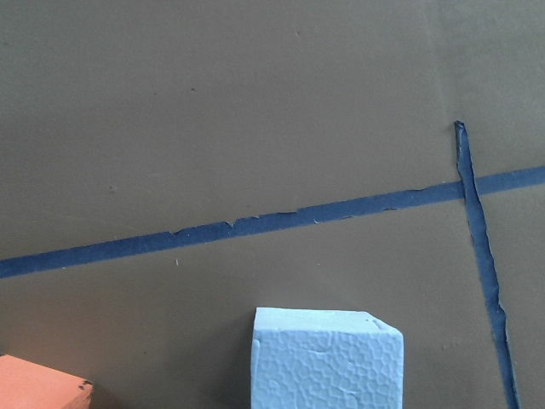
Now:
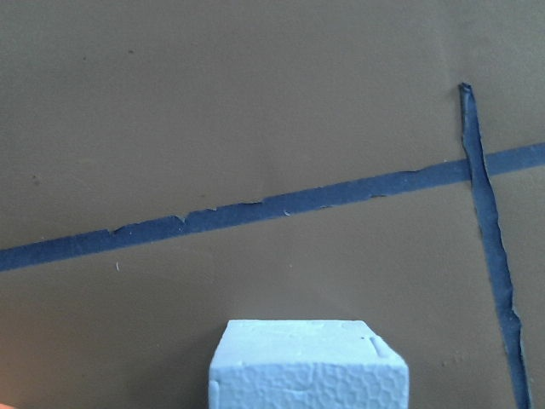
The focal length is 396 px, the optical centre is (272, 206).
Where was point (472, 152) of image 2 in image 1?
[465, 176]
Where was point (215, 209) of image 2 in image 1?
[257, 217]
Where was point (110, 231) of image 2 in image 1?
[171, 233]
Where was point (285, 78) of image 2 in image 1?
[316, 114]
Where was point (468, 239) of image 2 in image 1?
[462, 245]
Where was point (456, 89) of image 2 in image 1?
[452, 125]
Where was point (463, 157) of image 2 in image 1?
[458, 179]
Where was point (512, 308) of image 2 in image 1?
[498, 303]
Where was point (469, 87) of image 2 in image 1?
[462, 124]
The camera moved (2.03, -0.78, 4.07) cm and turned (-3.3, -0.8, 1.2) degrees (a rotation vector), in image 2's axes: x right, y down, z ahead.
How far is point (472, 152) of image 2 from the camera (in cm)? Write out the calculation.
Same point in image 1: (465, 176)
Lens distortion: small
With the camera's turn undone = (465, 176) rotated by (3.3, 0.8, -1.2) degrees = (472, 148)
Shift in y = 148 - 152 = -4 px, too small to triangulate
Depth: about 17.7 cm
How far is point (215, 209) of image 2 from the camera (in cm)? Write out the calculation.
Same point in image 1: (257, 217)
Lens distortion: small
With the camera's turn undone = (257, 217) rotated by (3.3, 0.8, -1.2) degrees = (263, 194)
Shift in x = 263 - 215 = 48 px
Pixels from centre = 263 - 272 = -9 px
Depth = (focal length * move right - pixels from centre * move ahead) / shift = (396 * 2.03 - (-9) * 4.07) / 48 = (803.88 - (-36.63)) / 48 = 840.51 / 48 = 17.5 cm
